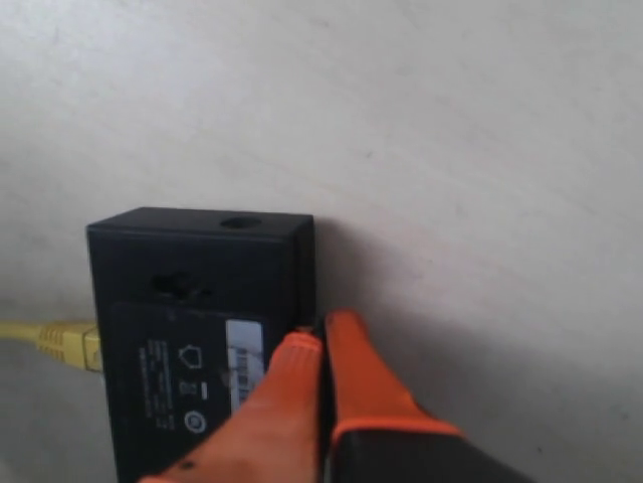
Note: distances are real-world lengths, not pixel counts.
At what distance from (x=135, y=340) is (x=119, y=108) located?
62mm

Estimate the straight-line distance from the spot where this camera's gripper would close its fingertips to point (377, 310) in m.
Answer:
0.02

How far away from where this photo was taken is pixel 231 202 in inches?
5.31

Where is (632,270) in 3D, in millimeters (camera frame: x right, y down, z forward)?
(72, 11, 116)

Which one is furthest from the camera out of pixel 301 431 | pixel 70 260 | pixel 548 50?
pixel 70 260

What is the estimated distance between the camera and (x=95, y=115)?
137 mm

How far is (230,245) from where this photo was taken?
0.352 ft

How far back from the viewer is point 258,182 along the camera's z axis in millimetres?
132

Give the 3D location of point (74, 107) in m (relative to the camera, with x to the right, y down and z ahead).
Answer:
(-0.068, -0.031, 0.138)

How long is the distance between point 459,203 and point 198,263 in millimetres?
63

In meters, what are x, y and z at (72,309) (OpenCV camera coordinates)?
(-0.077, 0.028, 0.156)

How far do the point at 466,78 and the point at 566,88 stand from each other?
0.02 meters

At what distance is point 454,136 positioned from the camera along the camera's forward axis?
0.385 ft

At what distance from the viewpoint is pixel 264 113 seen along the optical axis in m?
0.13

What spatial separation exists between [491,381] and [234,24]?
11.2 centimetres

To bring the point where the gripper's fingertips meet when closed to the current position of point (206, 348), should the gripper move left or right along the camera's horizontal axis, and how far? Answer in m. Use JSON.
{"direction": "left", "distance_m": 0.028}

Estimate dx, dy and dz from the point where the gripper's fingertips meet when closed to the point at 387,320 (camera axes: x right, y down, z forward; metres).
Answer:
(0.016, -0.007, 0.013)

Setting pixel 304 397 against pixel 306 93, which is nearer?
pixel 304 397

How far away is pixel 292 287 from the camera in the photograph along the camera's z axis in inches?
4.25

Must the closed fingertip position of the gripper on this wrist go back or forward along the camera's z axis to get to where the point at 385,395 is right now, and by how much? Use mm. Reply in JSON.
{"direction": "back", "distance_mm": 39}

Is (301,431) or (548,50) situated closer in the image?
(301,431)

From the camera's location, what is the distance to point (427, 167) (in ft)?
0.40

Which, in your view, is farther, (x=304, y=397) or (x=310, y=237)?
(x=310, y=237)

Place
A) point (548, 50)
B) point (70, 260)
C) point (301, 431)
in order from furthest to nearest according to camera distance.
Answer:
point (70, 260)
point (548, 50)
point (301, 431)

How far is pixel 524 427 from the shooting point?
13.2 centimetres

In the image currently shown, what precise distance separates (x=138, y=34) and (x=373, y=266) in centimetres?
8.5

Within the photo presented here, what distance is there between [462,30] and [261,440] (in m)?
0.09
